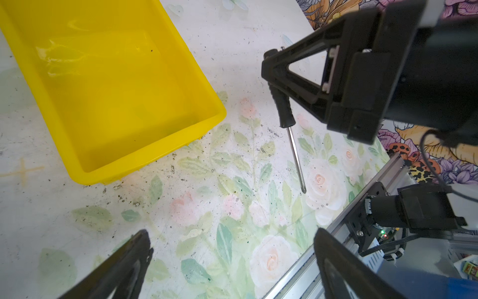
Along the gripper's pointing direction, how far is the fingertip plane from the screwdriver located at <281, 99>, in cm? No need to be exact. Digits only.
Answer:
11
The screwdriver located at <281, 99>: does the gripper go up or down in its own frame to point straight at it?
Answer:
up
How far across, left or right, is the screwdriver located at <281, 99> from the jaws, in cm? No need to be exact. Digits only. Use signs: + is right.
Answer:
5
